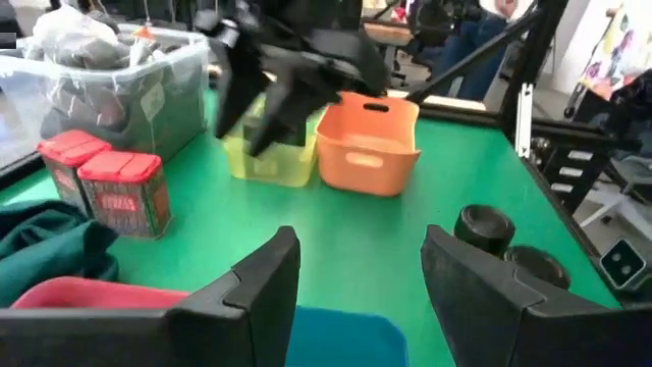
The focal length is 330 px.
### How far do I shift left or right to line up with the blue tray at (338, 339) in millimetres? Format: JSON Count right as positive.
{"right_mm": -3}

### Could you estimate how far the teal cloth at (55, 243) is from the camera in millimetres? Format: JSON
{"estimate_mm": 249}

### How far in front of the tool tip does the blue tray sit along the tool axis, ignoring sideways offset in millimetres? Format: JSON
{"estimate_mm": 92}

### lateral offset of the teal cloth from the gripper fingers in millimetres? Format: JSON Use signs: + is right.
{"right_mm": -219}

